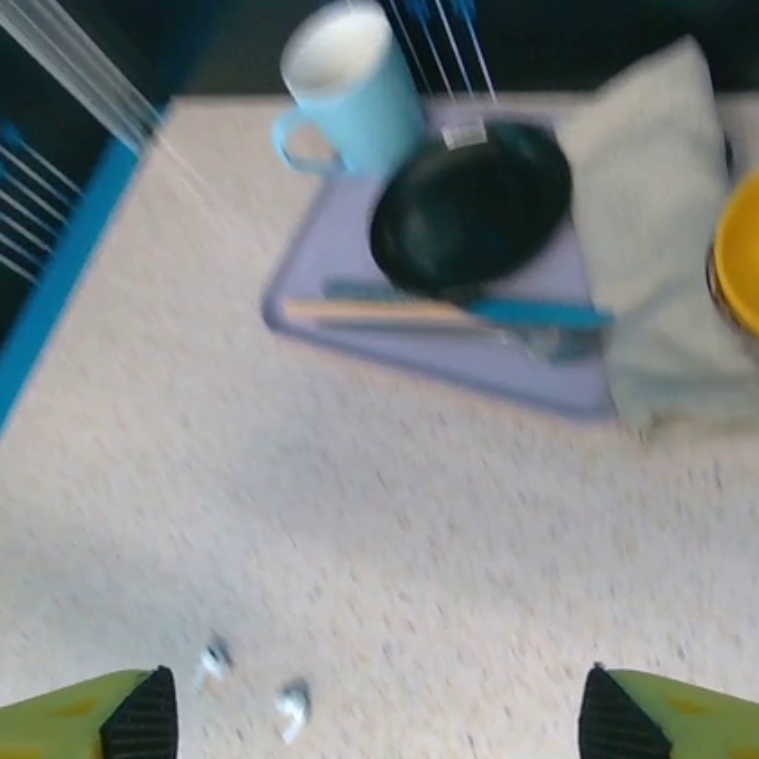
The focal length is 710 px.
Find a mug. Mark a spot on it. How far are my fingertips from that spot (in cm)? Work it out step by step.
Where the fingertips would meet: pixel (376, 703), depth ≈ 9.3 cm
Mug: pixel (346, 71), depth ≈ 51.8 cm
Ahead = object depth - fingertip depth = 51.8 - 9.3 = 42.5 cm
Right of the fingertips ≈ -1.6 cm
Down from the fingertips ≈ -30.7 cm
Total distance = √(ahead² + right² + down²) = √(42.5² + (-1.6)² + (-30.7)²) = 52.5 cm
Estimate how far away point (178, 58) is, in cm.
68.4
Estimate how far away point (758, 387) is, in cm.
37.3
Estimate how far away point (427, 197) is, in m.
0.531
